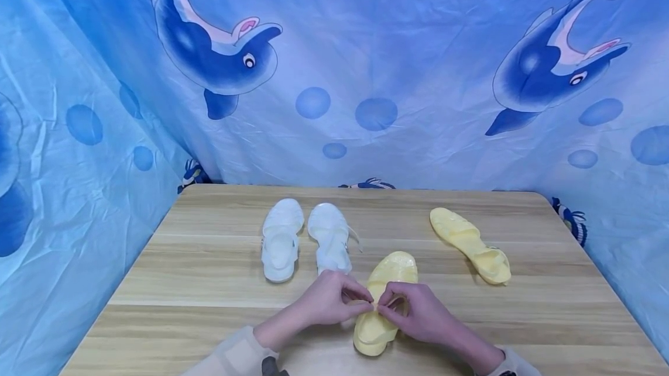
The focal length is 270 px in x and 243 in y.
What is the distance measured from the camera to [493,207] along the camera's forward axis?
2.279ft

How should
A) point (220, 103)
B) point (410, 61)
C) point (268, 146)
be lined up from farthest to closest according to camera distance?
point (268, 146) → point (220, 103) → point (410, 61)

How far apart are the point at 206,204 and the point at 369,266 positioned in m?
0.446

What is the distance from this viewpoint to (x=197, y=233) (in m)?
0.652

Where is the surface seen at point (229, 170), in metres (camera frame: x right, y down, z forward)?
(-0.281, -0.054, 0.746)

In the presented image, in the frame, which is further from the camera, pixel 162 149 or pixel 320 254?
pixel 162 149

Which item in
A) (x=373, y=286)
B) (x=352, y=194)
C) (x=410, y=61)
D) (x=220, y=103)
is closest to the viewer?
(x=410, y=61)

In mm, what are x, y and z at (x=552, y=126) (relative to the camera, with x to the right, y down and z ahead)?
(488, -152, 584)

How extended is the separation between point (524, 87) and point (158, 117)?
0.811 meters

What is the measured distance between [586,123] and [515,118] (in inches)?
7.06

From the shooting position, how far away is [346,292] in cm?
50.9

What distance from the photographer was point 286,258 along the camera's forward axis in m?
0.544

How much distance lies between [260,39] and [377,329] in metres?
0.601

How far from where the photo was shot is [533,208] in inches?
27.25

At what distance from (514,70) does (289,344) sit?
0.685 metres

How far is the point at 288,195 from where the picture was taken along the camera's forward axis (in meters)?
0.751

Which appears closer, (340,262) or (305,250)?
(340,262)

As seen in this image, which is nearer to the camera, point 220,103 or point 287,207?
point 220,103

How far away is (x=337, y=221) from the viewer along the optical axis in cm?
64.0

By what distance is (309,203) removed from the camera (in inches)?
29.34

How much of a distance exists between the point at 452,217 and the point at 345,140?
33.4 cm

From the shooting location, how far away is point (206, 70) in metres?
0.534

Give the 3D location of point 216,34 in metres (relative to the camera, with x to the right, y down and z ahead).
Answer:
(-0.202, -0.295, 0.474)
